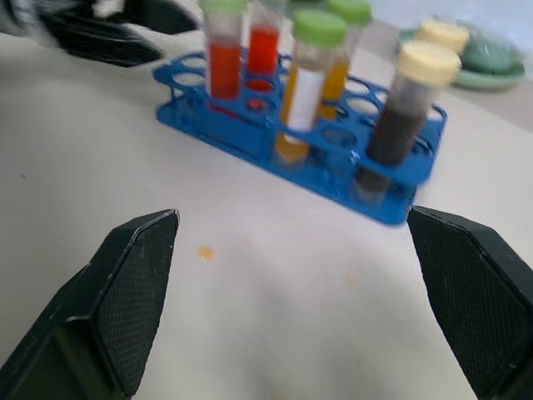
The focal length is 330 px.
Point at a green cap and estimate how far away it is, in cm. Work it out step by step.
Location: (319, 28)
Endpoints: (294, 24), (345, 32)
Apparent size = sqrt((345 - 294)^2 + (32 - 24)^2) = 52 px
Real size: about 3.1 cm
Distance from the camera = focal length * real size / apparent size = 330 * 3.1 / 52 = 19.7 cm
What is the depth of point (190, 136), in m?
0.30
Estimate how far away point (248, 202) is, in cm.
24.6
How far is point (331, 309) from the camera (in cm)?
18.9
